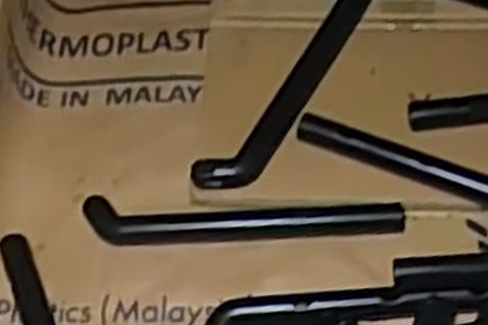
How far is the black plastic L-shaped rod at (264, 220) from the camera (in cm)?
78.5
